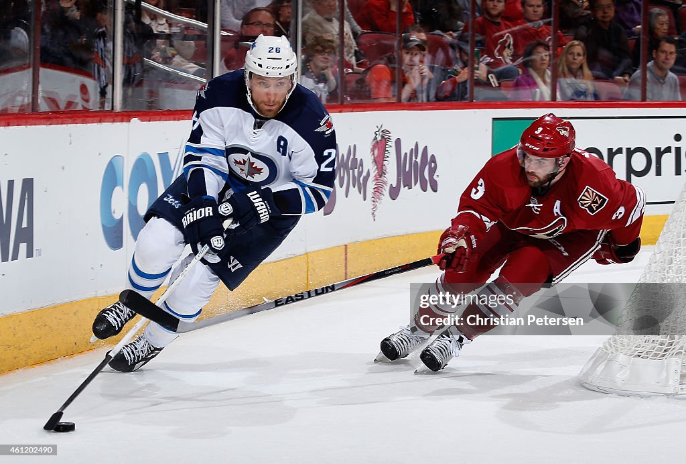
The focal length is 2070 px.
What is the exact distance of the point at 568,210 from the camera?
7.38m

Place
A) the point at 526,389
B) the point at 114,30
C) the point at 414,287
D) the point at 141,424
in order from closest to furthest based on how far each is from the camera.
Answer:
the point at 141,424 < the point at 526,389 < the point at 114,30 < the point at 414,287

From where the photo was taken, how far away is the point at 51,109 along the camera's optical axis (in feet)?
26.4

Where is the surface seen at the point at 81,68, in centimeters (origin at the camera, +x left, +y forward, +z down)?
(107, 845, -67)

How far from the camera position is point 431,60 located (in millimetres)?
13227

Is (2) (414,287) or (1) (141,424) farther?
(2) (414,287)

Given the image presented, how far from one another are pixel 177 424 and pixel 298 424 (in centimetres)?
37

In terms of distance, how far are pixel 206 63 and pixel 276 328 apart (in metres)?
1.64

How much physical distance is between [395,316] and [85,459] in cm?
461

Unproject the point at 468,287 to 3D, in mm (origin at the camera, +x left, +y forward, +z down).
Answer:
(-462, 7605, 203)

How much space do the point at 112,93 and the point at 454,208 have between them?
15.2 ft

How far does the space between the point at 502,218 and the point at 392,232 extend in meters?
4.59

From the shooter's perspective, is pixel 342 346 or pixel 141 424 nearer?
pixel 141 424

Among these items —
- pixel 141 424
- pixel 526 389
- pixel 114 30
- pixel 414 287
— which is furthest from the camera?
pixel 414 287

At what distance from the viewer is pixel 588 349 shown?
871 cm

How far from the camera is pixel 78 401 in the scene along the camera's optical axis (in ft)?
21.7

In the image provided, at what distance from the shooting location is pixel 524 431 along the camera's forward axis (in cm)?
623

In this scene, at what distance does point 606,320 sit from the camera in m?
9.88

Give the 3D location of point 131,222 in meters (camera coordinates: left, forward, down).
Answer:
(0.88, 8.56, -0.04)

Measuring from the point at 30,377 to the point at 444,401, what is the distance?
146cm

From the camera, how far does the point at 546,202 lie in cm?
736

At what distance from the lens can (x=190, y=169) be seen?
7195 mm

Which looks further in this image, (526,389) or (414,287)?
(414,287)
